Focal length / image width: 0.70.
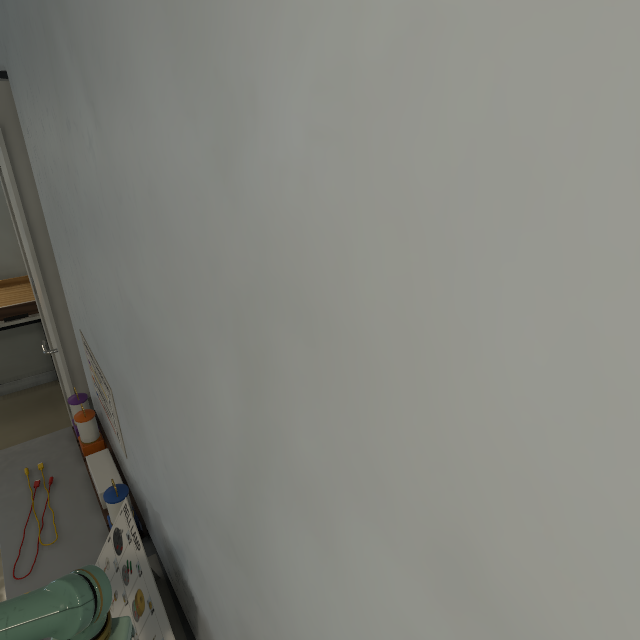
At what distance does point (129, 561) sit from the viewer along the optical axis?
1125 millimetres

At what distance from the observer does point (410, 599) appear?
11.25 inches

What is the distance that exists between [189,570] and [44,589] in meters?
0.39

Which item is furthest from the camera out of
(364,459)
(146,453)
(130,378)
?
(146,453)

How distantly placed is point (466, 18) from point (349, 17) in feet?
0.21

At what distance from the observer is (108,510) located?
1356 millimetres

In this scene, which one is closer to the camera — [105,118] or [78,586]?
[105,118]

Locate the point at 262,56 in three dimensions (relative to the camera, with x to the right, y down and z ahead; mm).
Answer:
(-33, -153, 266)

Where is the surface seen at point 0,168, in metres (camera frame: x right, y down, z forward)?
(-1.503, -0.713, 2.153)

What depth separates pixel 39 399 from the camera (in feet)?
10.64

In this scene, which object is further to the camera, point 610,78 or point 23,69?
point 23,69

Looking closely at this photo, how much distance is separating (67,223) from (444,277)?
3.915ft

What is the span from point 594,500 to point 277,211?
22.7 cm

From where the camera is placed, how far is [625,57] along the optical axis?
0.12 m

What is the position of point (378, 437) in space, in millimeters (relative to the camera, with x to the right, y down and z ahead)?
(34, 69, 269)

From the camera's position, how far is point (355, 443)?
29.2 centimetres

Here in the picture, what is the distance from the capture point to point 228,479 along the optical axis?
551 mm

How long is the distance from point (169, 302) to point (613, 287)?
0.50m

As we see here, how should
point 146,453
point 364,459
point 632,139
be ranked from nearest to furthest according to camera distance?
point 632,139 → point 364,459 → point 146,453

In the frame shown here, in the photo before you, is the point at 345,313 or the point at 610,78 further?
the point at 345,313

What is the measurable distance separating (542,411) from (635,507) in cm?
4.1

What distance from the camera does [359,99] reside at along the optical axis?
211 millimetres

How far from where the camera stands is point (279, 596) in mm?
505
